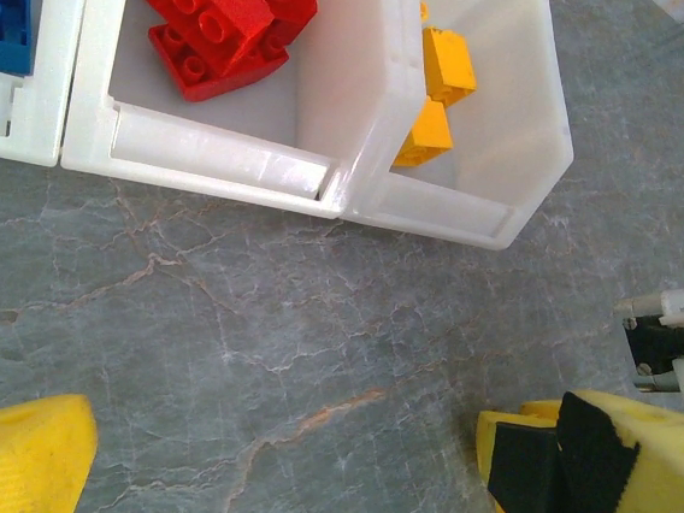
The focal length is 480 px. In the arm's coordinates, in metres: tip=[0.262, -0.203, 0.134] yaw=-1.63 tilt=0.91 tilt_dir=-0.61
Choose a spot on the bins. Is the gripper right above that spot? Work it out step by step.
Bins: at (216, 157)
Spot straight below the gripper: (157, 400)
Offset right in the picture ≈ 0.005 m
Offset up in the picture ≈ 0.092 m
Picture right, in the arm's axes = (cos(yaw), sin(yaw)) = (cos(-1.63), sin(-1.63)) = (-0.059, -0.998)
Picture up, in the arm's axes = (-sin(yaw), cos(yaw)) = (0.998, -0.059)
Move = offset right × picture right + offset up × picture up = 0.005 × (-0.059, -0.998) + 0.092 × (0.998, -0.059) = (0.092, -0.010) m
Target = tip + move = (0.262, -0.203) + (0.092, -0.010) = (0.354, -0.213) m
Distance to move = √(0.092² + (-0.010)²) = 0.093 m
Lined up (within 0.02 m)? 0.093 ≥ 0.02, so no
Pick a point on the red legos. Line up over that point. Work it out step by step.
Red legos: at (226, 11)
Spot straight below the gripper: (157, 400)
Offset right in the picture ≈ -0.002 m
Offset up in the picture ≈ 0.146 m
Picture right, in the arm's axes = (cos(yaw), sin(yaw)) = (cos(-1.63), sin(-1.63)) = (-0.059, -0.998)
Picture up, in the arm's axes = (-sin(yaw), cos(yaw)) = (0.998, -0.059)
Move = offset right × picture right + offset up × picture up = -0.002 × (-0.059, -0.998) + 0.146 × (0.998, -0.059) = (0.146, -0.007) m
Target = tip + move = (0.262, -0.203) + (0.146, -0.007) = (0.408, -0.210) m
Distance to move = √(0.146² + (-0.007)²) = 0.146 m
Lined up before moving (within 0.02 m)? 0.146 ≥ 0.02, so no
